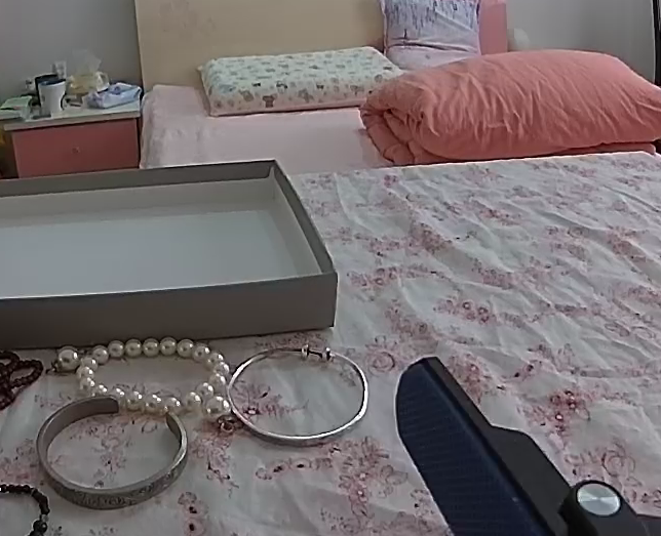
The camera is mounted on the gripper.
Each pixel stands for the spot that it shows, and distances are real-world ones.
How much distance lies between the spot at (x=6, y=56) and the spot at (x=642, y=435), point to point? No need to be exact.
approx 241 cm
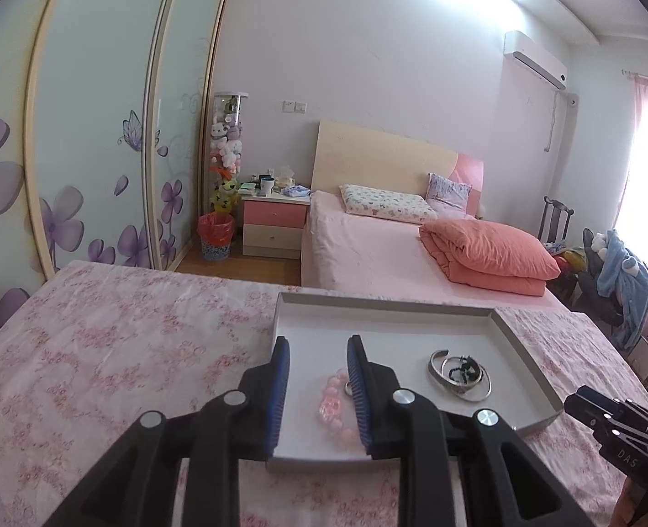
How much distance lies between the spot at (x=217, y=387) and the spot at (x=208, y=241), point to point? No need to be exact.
approx 173 cm
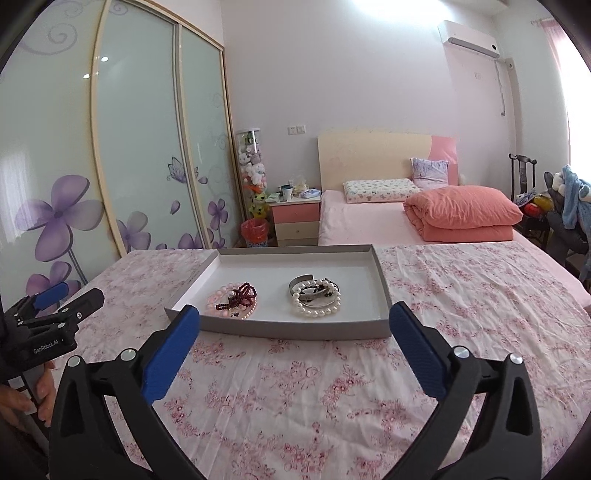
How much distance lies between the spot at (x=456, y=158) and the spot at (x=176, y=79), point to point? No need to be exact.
approx 266 cm
